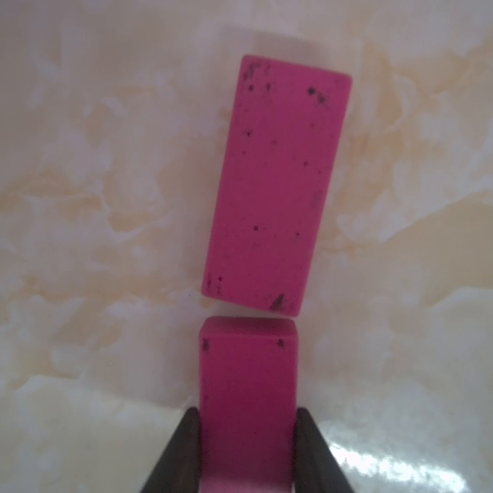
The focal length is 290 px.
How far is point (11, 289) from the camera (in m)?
0.10
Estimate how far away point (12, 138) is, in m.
0.09
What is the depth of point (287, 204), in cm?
7.5
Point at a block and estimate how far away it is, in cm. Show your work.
Position in the image: (245, 348)
Edge pixels: (200, 417), (295, 417)
Span in the image = 295 - 200 = 95 px
Physical span ~ 2.7 cm
Depth = focal length * physical span / span in the image = 290 * 2.7 / 95 = 8.2 cm
